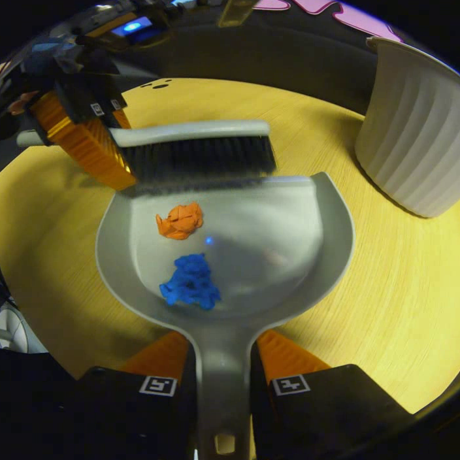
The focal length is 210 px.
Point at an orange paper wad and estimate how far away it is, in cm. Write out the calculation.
Location: (180, 221)
Edges: (157, 227), (202, 217)
Size in pixels = √((202 − 157)² + (227 − 217)²) = 46 px
Physical size ≈ 4.0 cm
Depth = focal length × physical size ÷ size in pixels = 210 × 4.0 ÷ 46 = 18.3 cm
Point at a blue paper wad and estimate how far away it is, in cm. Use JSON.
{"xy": [192, 289], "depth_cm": 14.5}
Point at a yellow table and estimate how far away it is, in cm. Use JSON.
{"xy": [389, 308], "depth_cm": 12.4}
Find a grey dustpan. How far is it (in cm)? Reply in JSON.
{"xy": [260, 255], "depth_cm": 15.7}
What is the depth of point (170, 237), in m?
0.169
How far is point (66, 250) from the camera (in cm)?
17.2
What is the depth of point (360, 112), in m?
0.327
